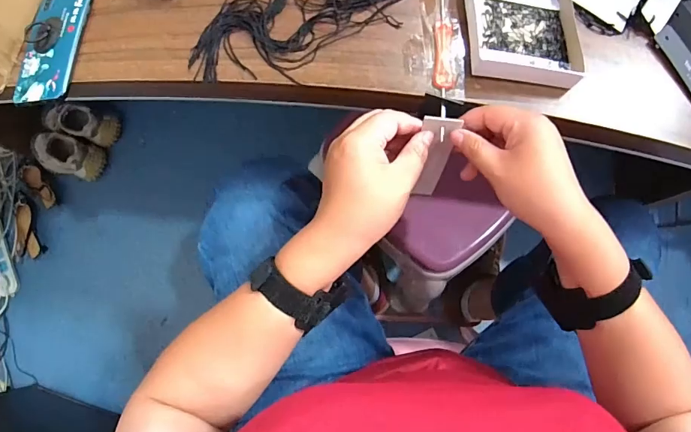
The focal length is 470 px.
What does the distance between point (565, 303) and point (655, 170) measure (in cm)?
93.5

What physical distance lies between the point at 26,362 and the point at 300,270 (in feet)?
3.952

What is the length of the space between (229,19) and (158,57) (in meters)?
0.073

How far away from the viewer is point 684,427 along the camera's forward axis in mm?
262

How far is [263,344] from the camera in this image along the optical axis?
33.7 centimetres

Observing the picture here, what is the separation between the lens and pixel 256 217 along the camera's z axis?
19.18 inches

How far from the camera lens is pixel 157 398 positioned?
0.312 meters

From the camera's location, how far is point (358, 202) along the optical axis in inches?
13.28

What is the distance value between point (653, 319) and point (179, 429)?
0.363 meters

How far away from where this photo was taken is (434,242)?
62.3 centimetres

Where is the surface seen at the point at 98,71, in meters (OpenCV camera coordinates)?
(-0.232, -0.141, 0.383)

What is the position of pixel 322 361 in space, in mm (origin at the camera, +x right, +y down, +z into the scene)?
(-23, 156, 483)

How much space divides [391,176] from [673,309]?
1204mm

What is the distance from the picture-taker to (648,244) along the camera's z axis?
41.98 inches

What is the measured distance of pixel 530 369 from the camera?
488mm

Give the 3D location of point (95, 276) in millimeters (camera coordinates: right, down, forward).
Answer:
(-671, 163, 1115)

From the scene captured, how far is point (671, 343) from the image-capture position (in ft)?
0.939
